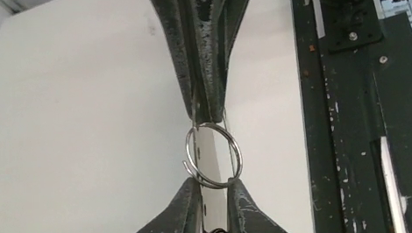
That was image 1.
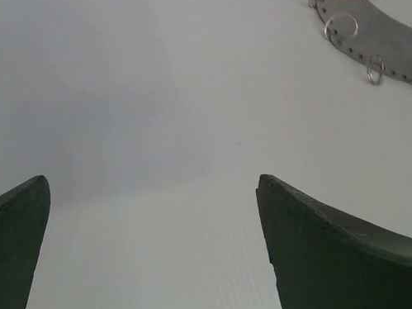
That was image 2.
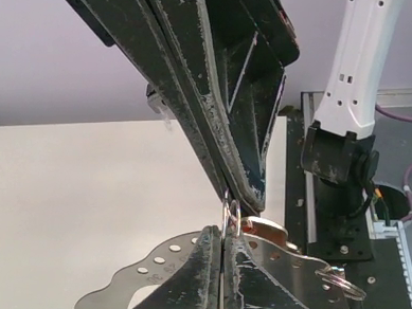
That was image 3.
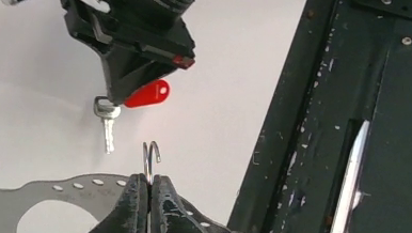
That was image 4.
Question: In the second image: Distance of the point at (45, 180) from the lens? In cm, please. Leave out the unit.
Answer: 13.7

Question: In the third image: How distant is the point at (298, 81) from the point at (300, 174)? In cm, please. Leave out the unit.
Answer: 22.9

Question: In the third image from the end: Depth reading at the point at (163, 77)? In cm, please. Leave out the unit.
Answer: 24.7

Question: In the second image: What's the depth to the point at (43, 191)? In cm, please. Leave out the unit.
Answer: 13.2

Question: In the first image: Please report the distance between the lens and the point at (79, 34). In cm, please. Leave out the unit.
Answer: 79.3

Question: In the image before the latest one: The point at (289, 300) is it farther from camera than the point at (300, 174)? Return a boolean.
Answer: False

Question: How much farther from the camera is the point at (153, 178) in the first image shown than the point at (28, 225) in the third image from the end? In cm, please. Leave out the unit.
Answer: 42.5

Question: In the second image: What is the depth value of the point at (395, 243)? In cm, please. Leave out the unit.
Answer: 8.7

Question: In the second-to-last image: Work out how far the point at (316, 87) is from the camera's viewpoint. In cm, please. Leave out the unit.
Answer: 88.7

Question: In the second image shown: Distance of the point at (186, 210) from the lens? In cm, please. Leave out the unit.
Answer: 23.7

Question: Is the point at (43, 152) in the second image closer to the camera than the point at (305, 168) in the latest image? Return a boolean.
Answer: True

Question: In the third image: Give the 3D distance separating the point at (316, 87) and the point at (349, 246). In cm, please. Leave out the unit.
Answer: 39.0

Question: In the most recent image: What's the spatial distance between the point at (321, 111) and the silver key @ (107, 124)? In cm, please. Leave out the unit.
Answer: 20.9

